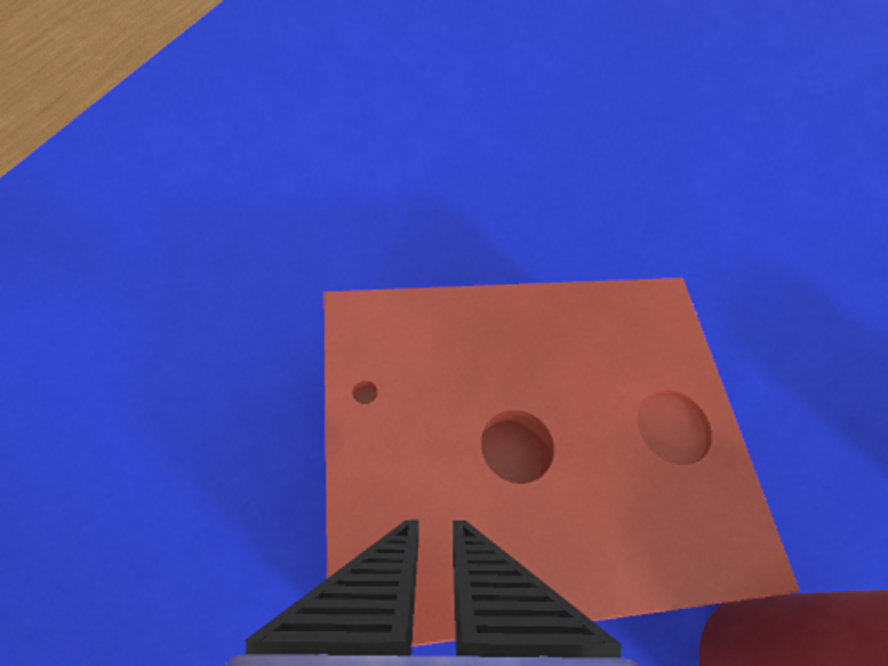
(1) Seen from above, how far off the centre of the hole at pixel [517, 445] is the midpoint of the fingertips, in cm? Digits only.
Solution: 5
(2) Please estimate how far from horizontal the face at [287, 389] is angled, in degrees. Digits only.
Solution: 0
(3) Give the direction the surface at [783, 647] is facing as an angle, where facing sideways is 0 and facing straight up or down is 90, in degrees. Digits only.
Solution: 1
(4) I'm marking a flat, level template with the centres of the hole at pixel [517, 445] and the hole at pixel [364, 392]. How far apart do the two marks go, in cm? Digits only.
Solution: 6
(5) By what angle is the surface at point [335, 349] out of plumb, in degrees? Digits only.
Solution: 90
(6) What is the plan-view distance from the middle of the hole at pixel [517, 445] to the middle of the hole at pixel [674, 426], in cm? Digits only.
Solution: 6
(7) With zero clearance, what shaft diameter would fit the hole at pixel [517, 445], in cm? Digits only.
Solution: 3
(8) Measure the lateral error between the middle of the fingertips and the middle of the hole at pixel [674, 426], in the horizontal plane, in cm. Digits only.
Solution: 10
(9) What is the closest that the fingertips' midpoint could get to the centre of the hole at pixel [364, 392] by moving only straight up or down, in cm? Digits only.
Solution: 6
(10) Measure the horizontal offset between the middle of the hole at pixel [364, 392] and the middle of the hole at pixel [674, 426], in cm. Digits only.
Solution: 12
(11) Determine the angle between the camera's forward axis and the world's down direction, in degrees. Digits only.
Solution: 28
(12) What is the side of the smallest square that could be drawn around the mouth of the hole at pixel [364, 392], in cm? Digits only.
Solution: 1
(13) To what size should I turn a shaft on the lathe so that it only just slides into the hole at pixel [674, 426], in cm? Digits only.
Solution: 3
